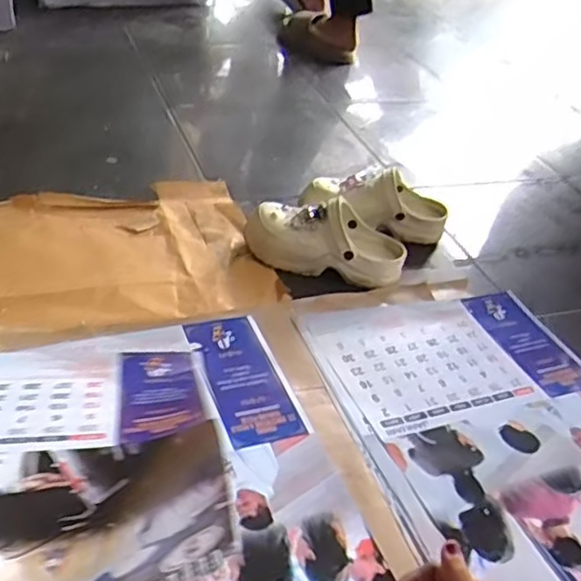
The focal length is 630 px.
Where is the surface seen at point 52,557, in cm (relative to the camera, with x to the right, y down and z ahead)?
(-17.4, 19.6, 43.1)

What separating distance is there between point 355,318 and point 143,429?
438 millimetres

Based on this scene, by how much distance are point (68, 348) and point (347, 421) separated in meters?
0.37

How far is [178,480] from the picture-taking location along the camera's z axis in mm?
485

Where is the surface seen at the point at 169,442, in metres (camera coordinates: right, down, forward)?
(-0.115, 0.145, 0.583)

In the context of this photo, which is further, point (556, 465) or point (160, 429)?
point (556, 465)

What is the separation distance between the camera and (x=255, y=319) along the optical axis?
2.973ft

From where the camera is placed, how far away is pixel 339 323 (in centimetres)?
95.3

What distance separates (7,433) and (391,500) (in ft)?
1.41

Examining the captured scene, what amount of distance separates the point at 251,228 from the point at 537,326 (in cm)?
47.4

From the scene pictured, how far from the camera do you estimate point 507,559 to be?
0.69m

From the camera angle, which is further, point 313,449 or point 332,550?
point 313,449

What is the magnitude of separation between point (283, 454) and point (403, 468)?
15.5 cm

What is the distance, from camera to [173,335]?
2.744 ft

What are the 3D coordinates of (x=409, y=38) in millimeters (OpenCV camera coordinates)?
(434, -929, 2527)

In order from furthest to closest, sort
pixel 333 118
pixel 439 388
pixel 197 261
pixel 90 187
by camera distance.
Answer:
pixel 333 118 > pixel 90 187 > pixel 197 261 > pixel 439 388

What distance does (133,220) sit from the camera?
1.07m

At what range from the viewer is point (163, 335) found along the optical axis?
0.83m

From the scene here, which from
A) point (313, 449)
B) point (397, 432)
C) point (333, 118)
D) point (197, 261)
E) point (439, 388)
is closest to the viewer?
point (313, 449)

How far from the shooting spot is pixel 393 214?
1108 millimetres

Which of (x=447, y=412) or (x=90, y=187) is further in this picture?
(x=90, y=187)

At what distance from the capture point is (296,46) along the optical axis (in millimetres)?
1842

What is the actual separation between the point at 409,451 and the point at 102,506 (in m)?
0.42
